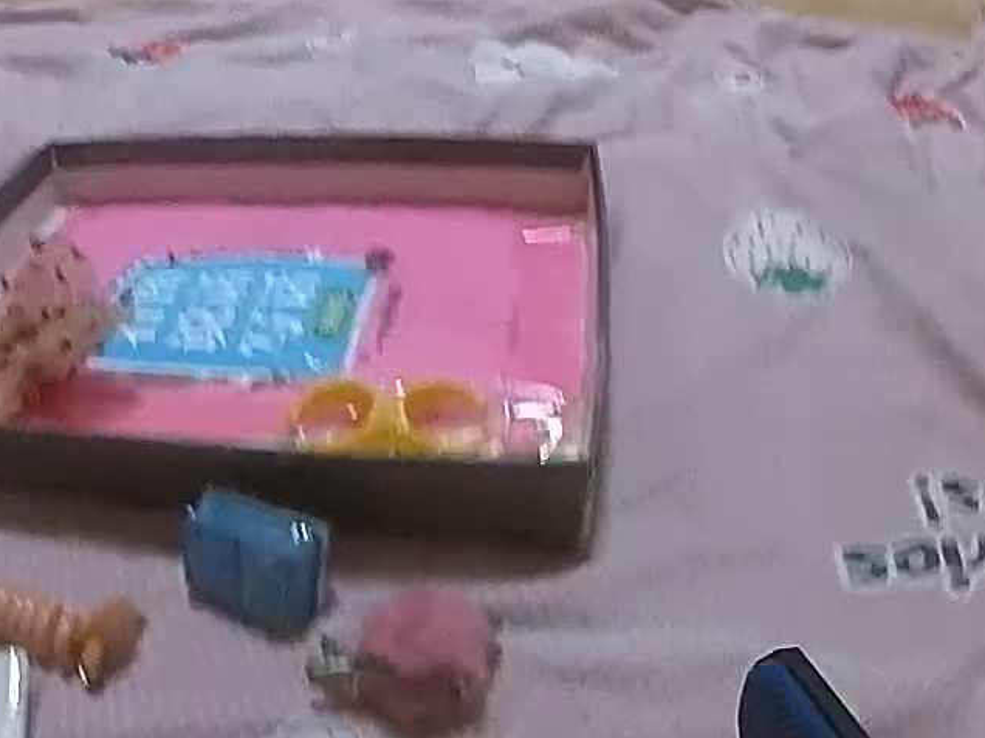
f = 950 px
Q1. In a right-to-left scan of the image, is the small blue box @ (256, 562) met after or before the midpoint?
A1. after

Q2. After a quarter turn to the right, which edge would the small blue box @ (256, 562) be closer to, the top or bottom?
A2. top

